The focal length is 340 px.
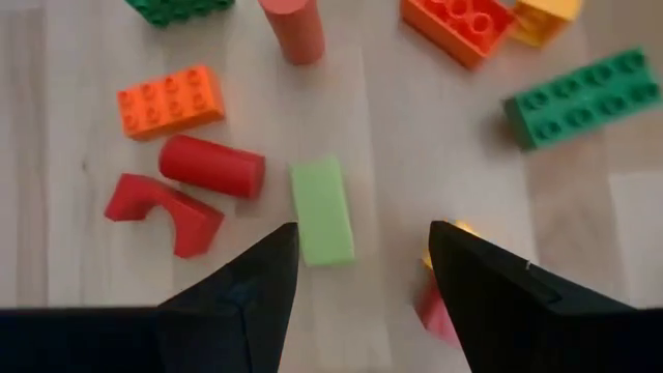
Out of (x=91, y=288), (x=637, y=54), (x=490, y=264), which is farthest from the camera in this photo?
(x=91, y=288)

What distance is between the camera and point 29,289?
23.7 centimetres

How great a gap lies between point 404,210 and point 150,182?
0.519ft

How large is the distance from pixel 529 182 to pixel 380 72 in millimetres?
117

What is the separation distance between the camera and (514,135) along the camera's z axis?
210 millimetres

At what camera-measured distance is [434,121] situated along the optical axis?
216 mm

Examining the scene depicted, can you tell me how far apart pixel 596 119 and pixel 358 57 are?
5.45 inches

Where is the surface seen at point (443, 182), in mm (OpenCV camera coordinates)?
(71, -3, 213)

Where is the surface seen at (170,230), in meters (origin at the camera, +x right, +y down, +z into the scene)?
(-0.110, 0.030, 0.229)

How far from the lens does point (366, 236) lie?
0.21m

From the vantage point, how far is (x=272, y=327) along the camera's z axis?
0.08 meters

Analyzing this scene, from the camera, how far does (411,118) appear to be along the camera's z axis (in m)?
0.22

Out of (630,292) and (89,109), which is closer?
(630,292)

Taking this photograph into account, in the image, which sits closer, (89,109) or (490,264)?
(490,264)

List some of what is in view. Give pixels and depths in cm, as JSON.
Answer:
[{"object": "orange brick", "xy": [170, 101], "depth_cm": 21.4}, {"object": "red cylinder", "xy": [212, 165], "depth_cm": 20.1}, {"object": "light green block", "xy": [322, 210], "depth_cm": 19.4}, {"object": "red arch", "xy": [193, 220], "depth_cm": 19.8}]

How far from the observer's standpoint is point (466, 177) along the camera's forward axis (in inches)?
8.34

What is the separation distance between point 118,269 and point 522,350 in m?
0.25

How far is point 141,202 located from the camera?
0.20 meters
